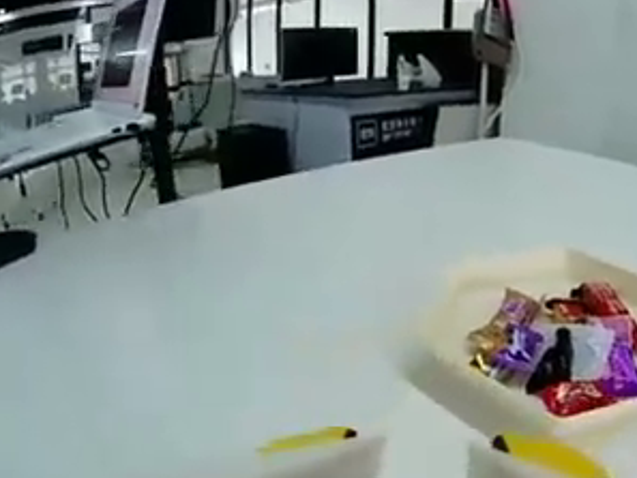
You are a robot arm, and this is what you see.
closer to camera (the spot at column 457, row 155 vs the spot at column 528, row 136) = The spot at column 457, row 155
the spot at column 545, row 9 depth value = 205 cm
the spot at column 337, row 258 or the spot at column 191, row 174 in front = The spot at column 337, row 258
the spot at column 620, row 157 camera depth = 212 cm
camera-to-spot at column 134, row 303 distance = 40 cm
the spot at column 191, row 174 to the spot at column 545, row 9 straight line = 306 cm
